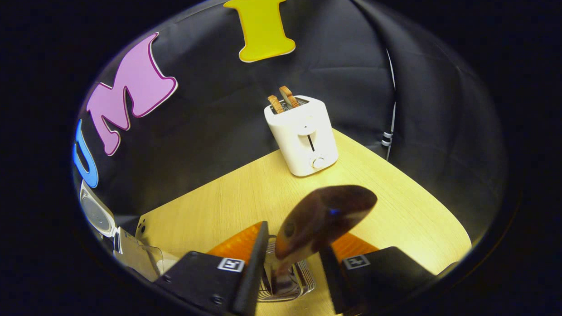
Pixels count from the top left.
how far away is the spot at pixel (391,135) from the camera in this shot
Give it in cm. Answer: 43.9 cm.
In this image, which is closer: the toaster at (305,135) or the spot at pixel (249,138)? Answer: The toaster at (305,135).
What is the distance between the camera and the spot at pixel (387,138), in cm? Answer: 46.2 cm.
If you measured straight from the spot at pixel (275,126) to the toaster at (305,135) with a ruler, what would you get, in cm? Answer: 5.8 cm.
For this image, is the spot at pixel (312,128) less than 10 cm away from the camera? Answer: No.
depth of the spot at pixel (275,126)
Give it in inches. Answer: 10.5 in.
